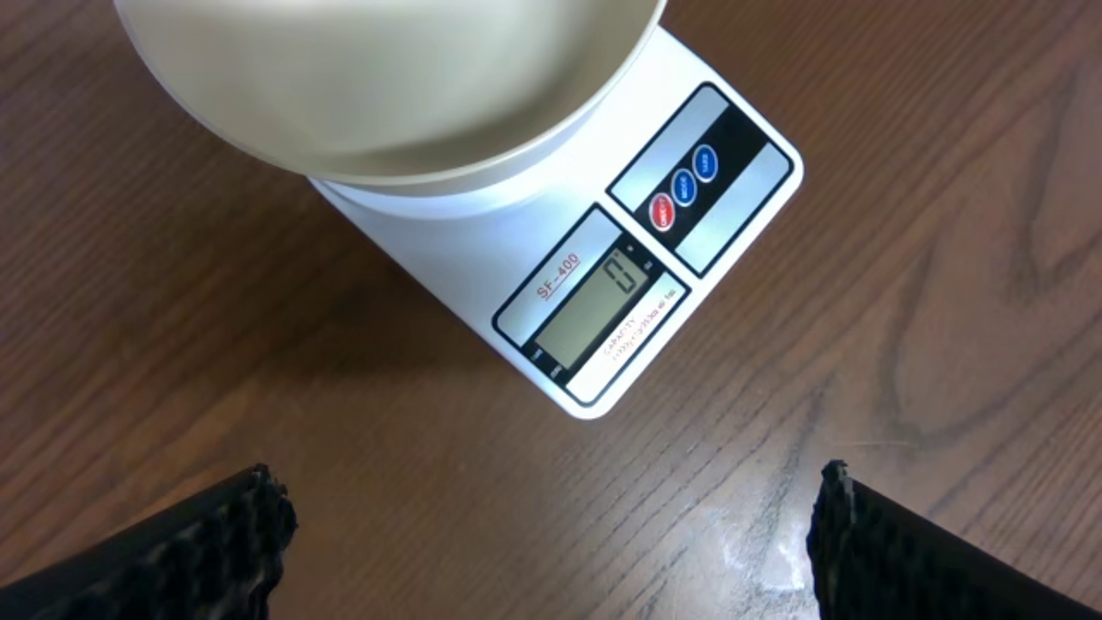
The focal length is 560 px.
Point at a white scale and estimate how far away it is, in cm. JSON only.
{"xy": [594, 247], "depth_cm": 23.5}
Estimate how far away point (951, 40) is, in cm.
26.8
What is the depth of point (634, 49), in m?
0.154
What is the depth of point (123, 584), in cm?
6.3
